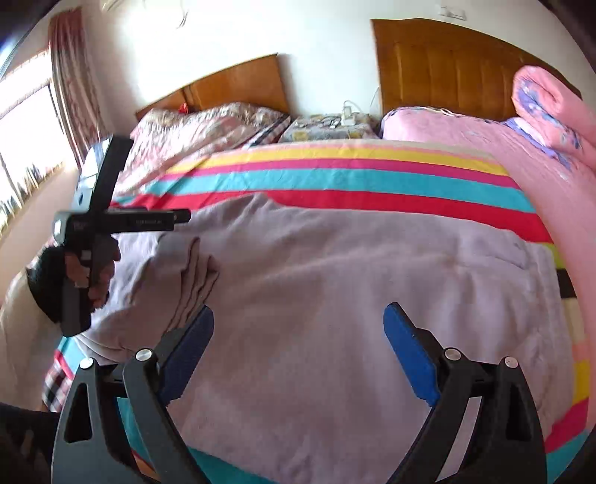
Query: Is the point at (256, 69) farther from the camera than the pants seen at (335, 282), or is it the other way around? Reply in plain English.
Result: Of the two, the point at (256, 69) and the pants seen at (335, 282), the farther is the point at (256, 69).
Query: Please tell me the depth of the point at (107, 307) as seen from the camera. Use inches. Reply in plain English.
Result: The point at (107, 307) has a depth from the camera of 8.5 inches.
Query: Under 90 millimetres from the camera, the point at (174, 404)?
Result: No.
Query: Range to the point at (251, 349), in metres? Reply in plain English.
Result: In this image, the depth of the point at (251, 349) is roughly 0.173 metres.
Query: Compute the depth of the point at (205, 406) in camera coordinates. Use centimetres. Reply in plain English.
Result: Relative to the camera, the point at (205, 406) sits at a depth of 14.3 centimetres.
